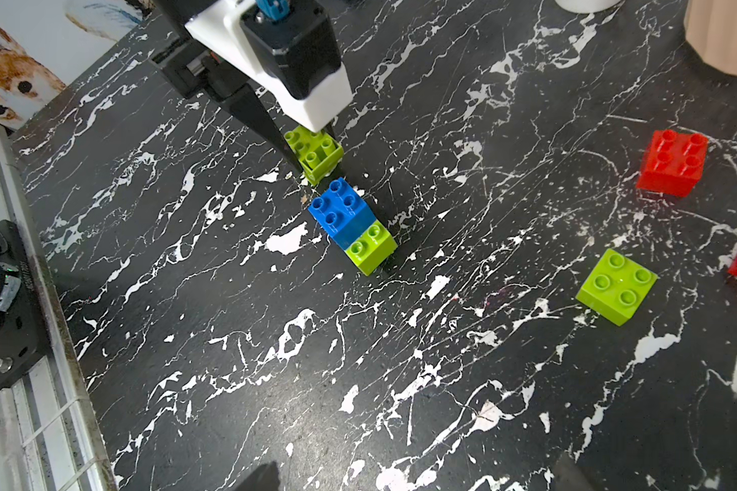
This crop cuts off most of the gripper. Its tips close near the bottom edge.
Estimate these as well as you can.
offset from gripper axis to the blue brick at pixel column 340, row 210 = 5 cm to the left, 3 cm up
end effector approach distance the blue brick at pixel column 340, row 210 = 16 cm
forward distance from the gripper tips along the gripper's pointing direction to the square lime brick at pixel column 619, row 282 = 13 cm
side shift to align with the square lime brick at pixel column 619, row 282 = 12 cm to the right
